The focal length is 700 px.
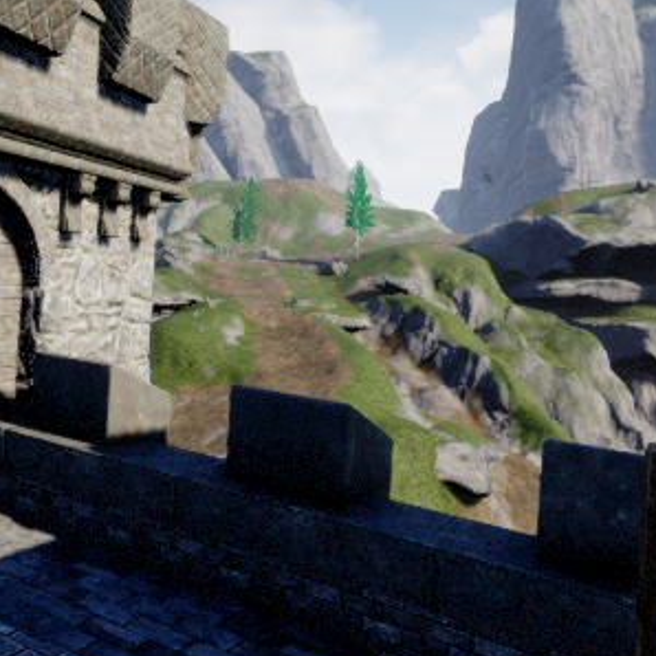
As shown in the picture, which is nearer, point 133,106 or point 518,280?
point 133,106

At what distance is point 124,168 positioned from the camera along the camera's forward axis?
10.3 meters

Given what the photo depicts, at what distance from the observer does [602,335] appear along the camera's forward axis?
73354 mm

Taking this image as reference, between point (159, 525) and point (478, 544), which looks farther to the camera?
point (159, 525)

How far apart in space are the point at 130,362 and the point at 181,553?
16.9ft

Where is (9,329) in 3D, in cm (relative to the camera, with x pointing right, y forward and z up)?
(-438, 910, -2)

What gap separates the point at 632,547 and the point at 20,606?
17.0 feet

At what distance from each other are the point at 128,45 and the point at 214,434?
3056 centimetres

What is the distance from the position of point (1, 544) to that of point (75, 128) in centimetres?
526

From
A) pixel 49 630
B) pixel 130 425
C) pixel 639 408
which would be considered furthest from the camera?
pixel 639 408

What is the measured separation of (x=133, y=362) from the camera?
11931mm

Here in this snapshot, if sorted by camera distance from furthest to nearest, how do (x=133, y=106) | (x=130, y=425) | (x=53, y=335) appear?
(x=133, y=106) > (x=53, y=335) > (x=130, y=425)

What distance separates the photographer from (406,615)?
6421mm

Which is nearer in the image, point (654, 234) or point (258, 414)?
point (258, 414)

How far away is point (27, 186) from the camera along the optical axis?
8720 mm

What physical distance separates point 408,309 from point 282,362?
1748 centimetres

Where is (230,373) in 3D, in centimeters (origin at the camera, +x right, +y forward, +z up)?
(-679, 4687, -288)

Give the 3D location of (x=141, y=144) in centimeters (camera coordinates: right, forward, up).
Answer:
(-296, 1056, 291)

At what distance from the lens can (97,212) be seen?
10.4 meters

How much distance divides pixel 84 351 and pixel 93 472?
3.09 m

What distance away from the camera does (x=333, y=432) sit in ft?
22.7

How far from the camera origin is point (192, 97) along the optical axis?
11867mm

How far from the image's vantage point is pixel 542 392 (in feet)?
205
